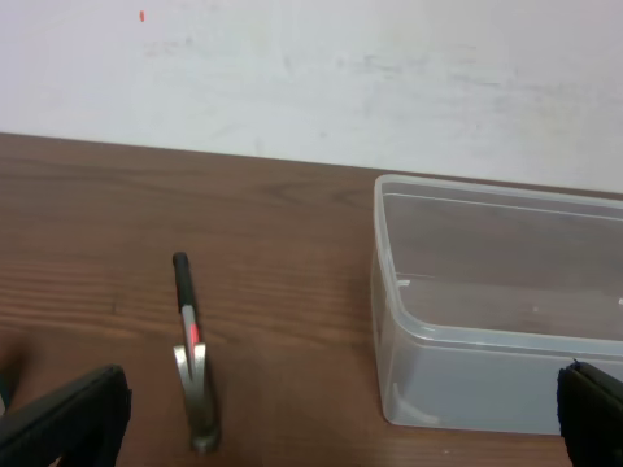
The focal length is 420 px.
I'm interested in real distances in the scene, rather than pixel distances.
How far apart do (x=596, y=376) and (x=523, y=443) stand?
0.23 meters

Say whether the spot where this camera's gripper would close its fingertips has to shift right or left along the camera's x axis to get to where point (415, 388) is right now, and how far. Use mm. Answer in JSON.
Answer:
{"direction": "right", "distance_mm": 51}

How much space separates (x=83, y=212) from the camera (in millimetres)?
452

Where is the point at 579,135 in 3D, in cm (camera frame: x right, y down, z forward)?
(38.5, -14.1, 56.7)

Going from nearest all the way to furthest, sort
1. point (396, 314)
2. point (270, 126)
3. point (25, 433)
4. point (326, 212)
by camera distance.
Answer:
point (25, 433)
point (396, 314)
point (326, 212)
point (270, 126)

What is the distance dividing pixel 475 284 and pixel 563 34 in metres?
0.36

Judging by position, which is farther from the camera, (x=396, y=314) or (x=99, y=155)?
(x=99, y=155)

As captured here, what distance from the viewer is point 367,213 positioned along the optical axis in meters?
0.50

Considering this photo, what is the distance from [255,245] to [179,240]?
2.82 inches

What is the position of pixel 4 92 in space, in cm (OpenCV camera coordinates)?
(-39.2, -18.1, 58.1)

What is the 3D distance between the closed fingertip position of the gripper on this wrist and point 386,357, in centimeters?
18.3

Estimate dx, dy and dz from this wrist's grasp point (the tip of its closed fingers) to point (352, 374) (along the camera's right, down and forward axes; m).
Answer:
(0.021, 0.067, 0.204)

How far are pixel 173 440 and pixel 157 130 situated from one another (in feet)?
1.47

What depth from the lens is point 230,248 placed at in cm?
41.8

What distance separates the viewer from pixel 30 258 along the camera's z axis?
383mm

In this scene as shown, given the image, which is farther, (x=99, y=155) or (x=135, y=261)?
(x=99, y=155)

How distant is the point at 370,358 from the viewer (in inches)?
12.32

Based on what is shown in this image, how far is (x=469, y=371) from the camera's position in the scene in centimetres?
21.8

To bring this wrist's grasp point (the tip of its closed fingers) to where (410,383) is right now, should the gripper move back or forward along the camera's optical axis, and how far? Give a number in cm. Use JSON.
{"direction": "forward", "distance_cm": 13.7}

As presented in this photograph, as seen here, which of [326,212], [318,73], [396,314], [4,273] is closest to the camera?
[396,314]

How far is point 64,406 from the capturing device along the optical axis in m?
0.08

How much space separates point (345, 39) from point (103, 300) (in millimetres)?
399

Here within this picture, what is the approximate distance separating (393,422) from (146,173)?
0.42 meters

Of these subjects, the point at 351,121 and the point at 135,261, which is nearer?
the point at 135,261

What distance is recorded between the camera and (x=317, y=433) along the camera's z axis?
0.26 metres

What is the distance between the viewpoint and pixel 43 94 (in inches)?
22.77

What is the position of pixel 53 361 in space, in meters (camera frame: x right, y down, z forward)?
(-0.169, 0.084, 0.294)
